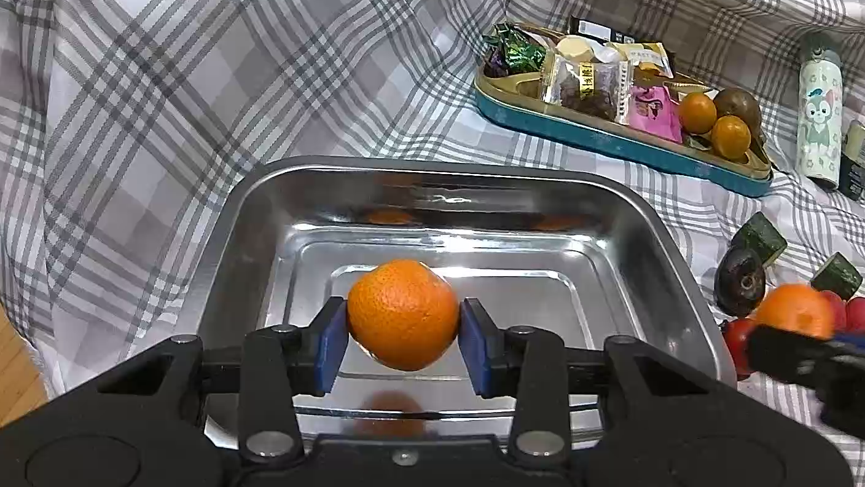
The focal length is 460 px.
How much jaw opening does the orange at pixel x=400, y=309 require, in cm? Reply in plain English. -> The orange at pixel x=400, y=309: about 3.5 cm.
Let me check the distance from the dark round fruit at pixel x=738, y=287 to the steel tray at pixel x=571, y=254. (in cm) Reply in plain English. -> Roughly 11.6 cm.
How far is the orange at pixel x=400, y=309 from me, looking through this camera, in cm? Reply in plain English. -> Somewhere near 13.3 cm.
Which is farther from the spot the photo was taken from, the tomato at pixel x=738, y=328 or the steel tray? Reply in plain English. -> The steel tray is further.
